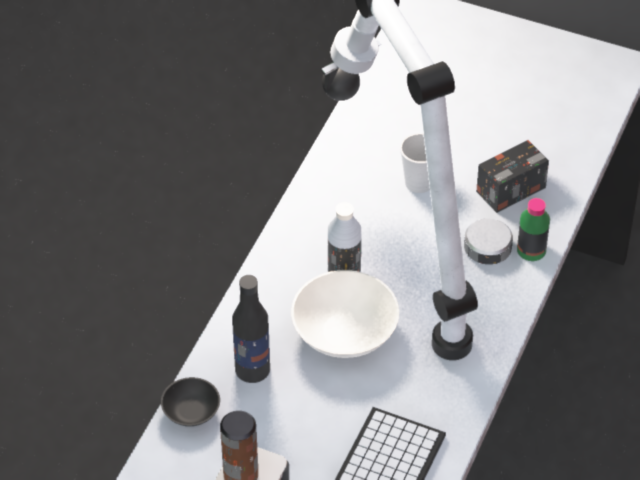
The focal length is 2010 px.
**Question:** what depth is the can near (488,241) at
Use a full sentence.
**Answer:** Along the camera's viewing axis, the can near (488,241) is 3.52 m out.

**Question:** So how far is the bottle near (533,231) from the bowl near (345,313)? Use a full sentence.
**Answer:** The actual distance between the bottle near (533,231) and the bowl near (345,313) is close to 0.36 m.

**Question:** checking depth order, the point at (344,13) or the bottle near (533,231) nearer the camera? Use a full sentence.
**Answer:** Comparing the point at (344,13) and the bottle near (533,231), the smaller distance from the camera belongs to the bottle near (533,231).

